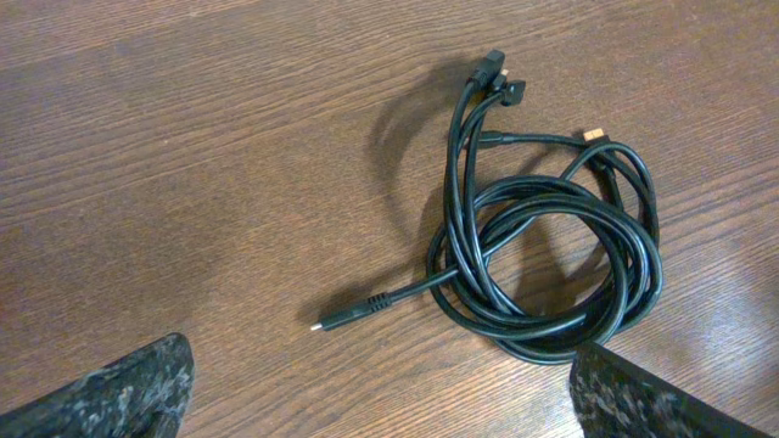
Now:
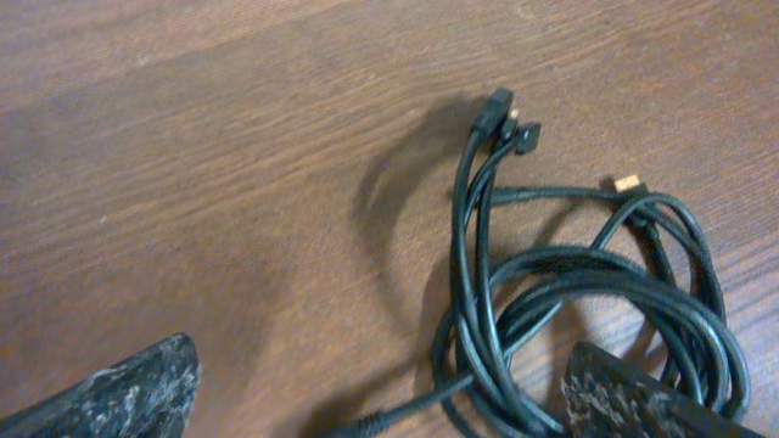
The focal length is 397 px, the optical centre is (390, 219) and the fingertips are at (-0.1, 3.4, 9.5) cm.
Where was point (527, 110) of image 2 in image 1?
[516, 71]
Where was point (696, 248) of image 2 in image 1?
[644, 189]
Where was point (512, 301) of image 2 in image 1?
[492, 217]
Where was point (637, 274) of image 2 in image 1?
[590, 198]
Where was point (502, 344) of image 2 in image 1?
[482, 248]
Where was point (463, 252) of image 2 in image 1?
[454, 174]
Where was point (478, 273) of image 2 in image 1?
[466, 188]
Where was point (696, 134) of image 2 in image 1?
[657, 99]
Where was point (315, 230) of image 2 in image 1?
[337, 159]
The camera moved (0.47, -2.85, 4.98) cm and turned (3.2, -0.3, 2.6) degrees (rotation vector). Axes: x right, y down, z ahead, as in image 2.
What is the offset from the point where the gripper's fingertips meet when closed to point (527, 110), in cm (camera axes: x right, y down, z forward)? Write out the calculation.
Same point in image 1: (516, 71)
Lens distortion: small
Corrected for the turn = (516, 71) rotated by (-3.2, 0.3, -2.6) degrees = (510, 90)
Parallax in y = 90 - 110 = -20 px
Pixels from centre = 90 - 219 = -129 px
Depth = (focal length * move down - pixels from centre * move ahead) / parallax = (397 * (-2.85) - (-129) * 4.98) / (-20) = (-1131.45 - (-642.42)) / (-20) = -489.03 / (-20) = 24.5 cm
Right of the camera = (x - centre x) * depth / focal length = (527 - 390) * 24.5 / 397 = 8.5 cm
Down from the camera = (y - centre y) * depth / focal length = (110 - 219) * 24.5 / 397 = -6.7 cm
From the fingertips = (right, down, depth) - fingertips = (8.5, -6.7, 24.5) - (-0.1, 3.4, 9.5) = (8.6, -10.1, 15.0) cm
Would the fingertips close on that exact spot? no
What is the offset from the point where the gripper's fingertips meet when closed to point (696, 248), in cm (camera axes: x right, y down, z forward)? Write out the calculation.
Same point in image 1: (644, 189)
Lens distortion: small
Corrected for the turn = (644, 189) rotated by (-3.2, 0.3, -2.6) degrees = (645, 200)
Parallax in x = 645 - 696 = -51 px
Pixels from centre = 645 - 390 = 255 px
Depth = (focal length * move right - pixels from centre * move ahead) / parallax = (397 * 0.47 - 255 * 4.98) / (-51) = (186.59 - 1269.9) / (-51) = -1083.31 / (-51) = 21.2 cm
Right of the camera ≈ 16.6 cm
Down from the camera ≈ 1.6 cm
From the fingertips = (right, down, depth) - fingertips = (16.6, 1.6, 21.2) - (-0.1, 3.4, 9.5) = (16.7, -1.8, 11.7) cm
Would the fingertips close on that exact spot? no
